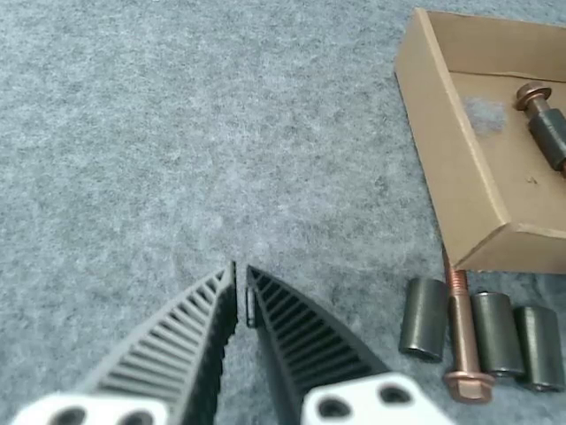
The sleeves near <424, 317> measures 1.7cm across.
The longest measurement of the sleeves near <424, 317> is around 3.2cm.
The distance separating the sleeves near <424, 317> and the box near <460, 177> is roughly 6.2cm.
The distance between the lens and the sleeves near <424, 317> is 16.1cm.
